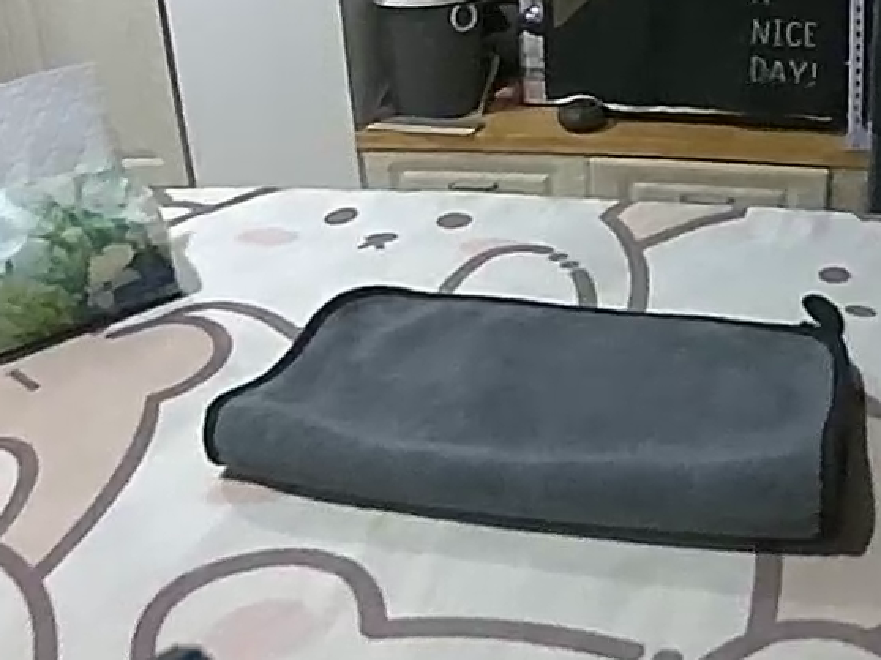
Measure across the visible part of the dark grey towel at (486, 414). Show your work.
Actual span ~ 30.2 cm
Edge pixels: (214, 406), (859, 426)
Span in the image = sqrt((859 - 214)**2 + (426 - 406)**2) = 645 px
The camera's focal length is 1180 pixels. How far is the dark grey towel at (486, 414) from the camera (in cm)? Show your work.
Depth = focal length * actual span / span in the image = 1180 * 30.2 / 645 = 55.2 cm
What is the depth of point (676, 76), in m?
2.279
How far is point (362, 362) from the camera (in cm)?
60.9
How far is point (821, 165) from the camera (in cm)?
220.4
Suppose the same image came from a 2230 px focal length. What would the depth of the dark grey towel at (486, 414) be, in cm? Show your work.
Depth = focal length * actual span / span in the image = 2230 * 30.2 / 645 = 104.4 cm
